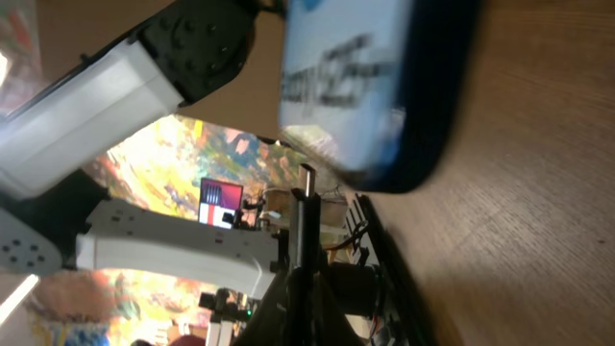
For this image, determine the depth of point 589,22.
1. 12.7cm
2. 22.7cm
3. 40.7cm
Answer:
2.
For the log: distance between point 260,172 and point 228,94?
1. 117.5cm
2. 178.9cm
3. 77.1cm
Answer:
2.
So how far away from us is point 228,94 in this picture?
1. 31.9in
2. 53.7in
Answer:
1.
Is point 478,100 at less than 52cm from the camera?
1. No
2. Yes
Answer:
2.
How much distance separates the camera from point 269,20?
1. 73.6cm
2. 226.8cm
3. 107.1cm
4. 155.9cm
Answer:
1.
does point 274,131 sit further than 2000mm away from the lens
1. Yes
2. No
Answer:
2.
